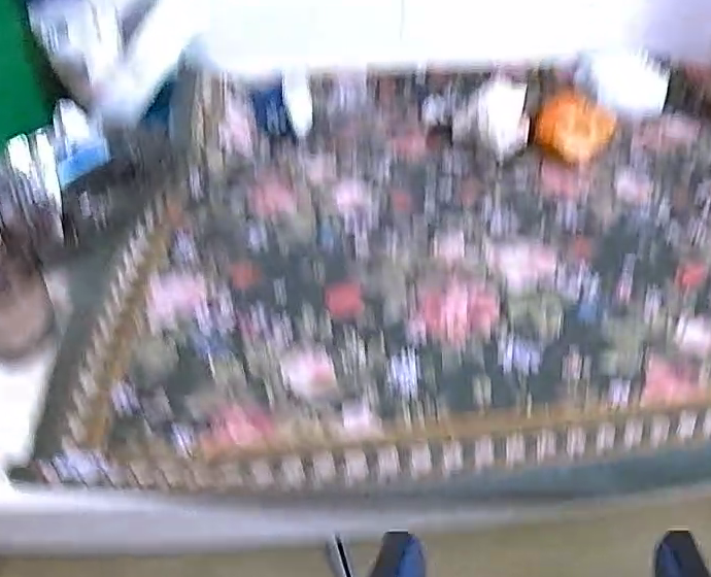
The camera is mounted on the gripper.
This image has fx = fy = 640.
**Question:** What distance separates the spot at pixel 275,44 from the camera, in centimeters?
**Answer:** 72.8 centimeters

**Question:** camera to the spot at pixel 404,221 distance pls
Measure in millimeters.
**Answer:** 512 millimeters

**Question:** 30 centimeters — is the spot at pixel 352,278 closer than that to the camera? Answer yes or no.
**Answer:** no

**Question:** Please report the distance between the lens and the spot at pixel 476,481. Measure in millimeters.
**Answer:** 313 millimeters

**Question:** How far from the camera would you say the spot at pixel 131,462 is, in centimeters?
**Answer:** 34.2 centimeters

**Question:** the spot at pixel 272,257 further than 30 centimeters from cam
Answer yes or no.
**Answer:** yes

